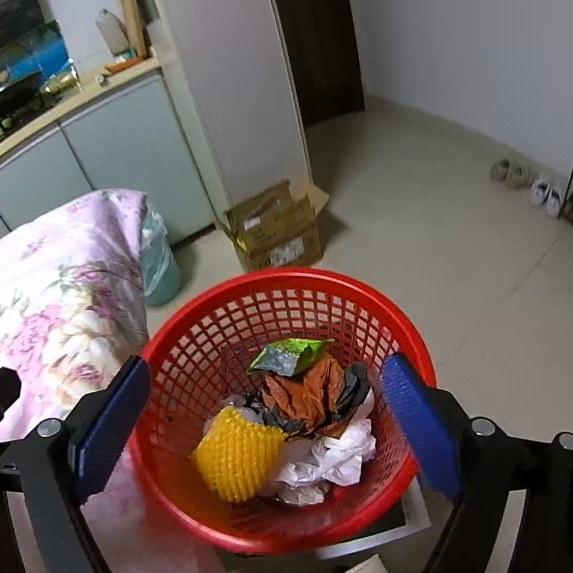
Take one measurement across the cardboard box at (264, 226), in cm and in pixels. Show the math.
Physical span ≈ 30.2 cm
Endpoints: (224, 230), (316, 221)
Span in pixels = √((316 − 224)² + (230 − 221)²) = 92 px
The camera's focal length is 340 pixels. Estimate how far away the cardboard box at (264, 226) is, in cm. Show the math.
Distance = focal length × physical span ÷ span in pixels = 340 × 30.2 ÷ 92 = 111.6 cm
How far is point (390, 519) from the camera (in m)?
0.256
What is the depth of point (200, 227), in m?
1.404
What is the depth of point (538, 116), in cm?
106.6
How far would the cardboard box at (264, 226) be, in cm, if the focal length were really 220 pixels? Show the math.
Distance = focal length × physical span ÷ span in pixels = 220 × 30.2 ÷ 92 = 72.2 cm
